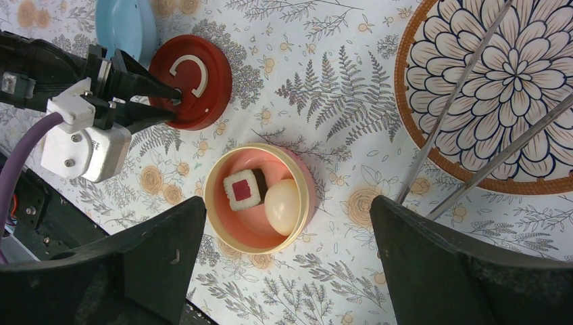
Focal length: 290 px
Operator: Cutting the print down the middle and keeping only the right piece, would you still have most of the red lid?
Robot: No.
Operator: To widen the gap between the white egg near <281, 198> and the red lid by moving only the white egg near <281, 198>, should it be shoved left or right in the image?
Robot: Right.
